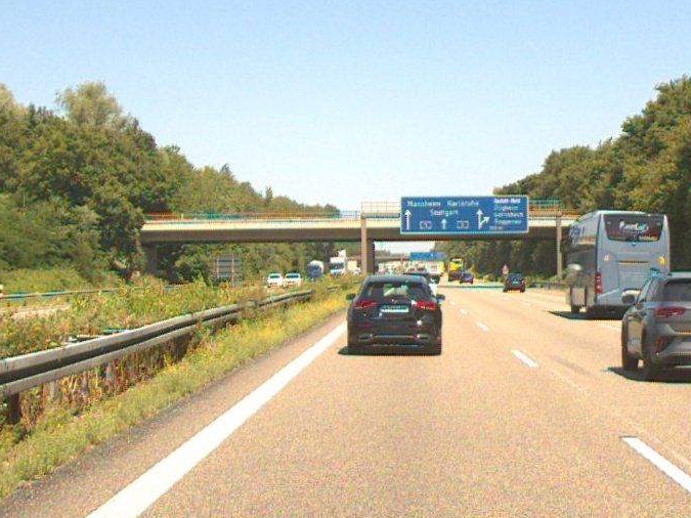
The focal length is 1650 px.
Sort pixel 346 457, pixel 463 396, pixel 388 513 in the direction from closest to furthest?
pixel 388 513 → pixel 346 457 → pixel 463 396

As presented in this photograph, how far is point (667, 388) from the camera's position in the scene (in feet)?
73.3

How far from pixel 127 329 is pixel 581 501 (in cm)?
1201

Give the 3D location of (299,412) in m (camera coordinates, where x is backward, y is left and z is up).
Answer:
(-18.22, 0.50, -1.60)

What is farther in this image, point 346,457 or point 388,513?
point 346,457

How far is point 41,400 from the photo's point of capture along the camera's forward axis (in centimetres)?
1748

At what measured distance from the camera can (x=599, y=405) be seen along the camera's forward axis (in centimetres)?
1929

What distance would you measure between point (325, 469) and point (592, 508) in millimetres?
2737

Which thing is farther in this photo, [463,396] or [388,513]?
[463,396]

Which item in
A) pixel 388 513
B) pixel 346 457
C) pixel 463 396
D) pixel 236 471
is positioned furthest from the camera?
pixel 463 396

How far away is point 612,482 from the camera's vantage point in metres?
12.2

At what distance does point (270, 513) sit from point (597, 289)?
43.8 m

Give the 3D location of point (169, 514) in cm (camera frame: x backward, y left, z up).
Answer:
(-1055, 111, -154)

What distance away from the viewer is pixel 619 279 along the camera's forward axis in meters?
53.7

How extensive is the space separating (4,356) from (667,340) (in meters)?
11.4

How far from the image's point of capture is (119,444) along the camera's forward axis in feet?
48.5

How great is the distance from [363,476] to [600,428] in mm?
4686

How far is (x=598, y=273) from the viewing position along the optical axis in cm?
5366

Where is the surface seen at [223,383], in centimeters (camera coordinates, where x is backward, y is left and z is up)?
(-2287, 167, -163)

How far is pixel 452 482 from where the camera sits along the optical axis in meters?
12.1

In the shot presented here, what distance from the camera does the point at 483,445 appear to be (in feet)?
48.5

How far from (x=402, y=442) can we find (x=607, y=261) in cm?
3972
